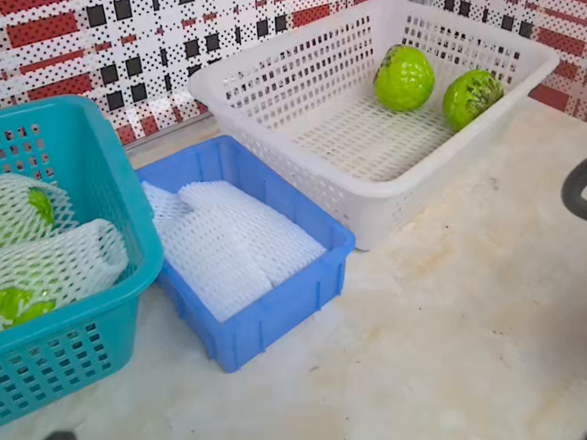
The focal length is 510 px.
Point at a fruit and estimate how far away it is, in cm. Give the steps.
Pixel: (403, 76)
Edge pixels: (379, 67), (431, 92)
Apparent size = sqrt((431 - 379)**2 + (92 - 67)**2) = 58 px
Actual size ~ 6.9 cm
Depth = focal length * actual size / apparent size = 510 * 6.9 / 58 = 60.7 cm
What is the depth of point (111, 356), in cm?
35.4
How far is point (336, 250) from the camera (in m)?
0.396
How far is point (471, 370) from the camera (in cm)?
38.6
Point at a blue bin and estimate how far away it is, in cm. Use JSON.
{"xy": [211, 161], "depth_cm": 51.2}
